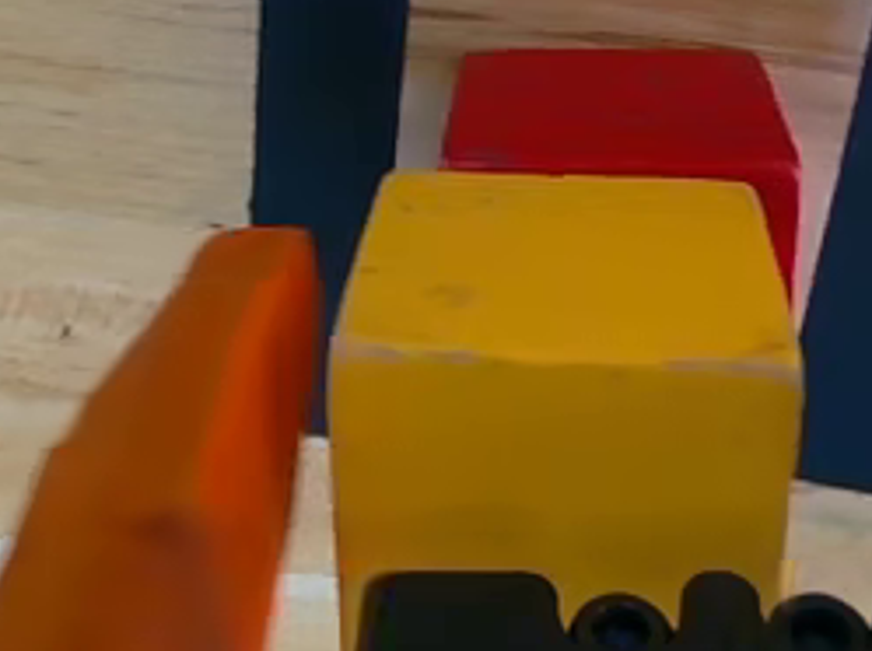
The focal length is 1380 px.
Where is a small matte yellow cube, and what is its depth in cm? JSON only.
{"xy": [569, 397], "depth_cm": 11.3}
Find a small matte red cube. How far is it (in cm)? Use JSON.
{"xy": [621, 113], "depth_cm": 16.3}
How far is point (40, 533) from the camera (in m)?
0.10
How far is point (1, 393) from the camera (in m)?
0.21
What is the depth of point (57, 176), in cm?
19.4
